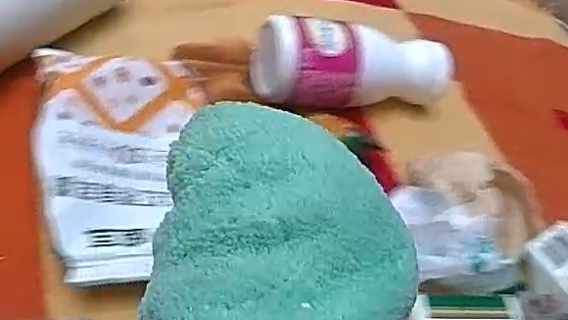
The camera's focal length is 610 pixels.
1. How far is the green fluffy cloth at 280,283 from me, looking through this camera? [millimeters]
106 millimeters
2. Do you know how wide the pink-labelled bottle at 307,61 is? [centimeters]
4.5 centimeters
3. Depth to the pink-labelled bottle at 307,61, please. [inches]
12.0 inches
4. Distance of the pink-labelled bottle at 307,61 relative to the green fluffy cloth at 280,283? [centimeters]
21.7 centimeters
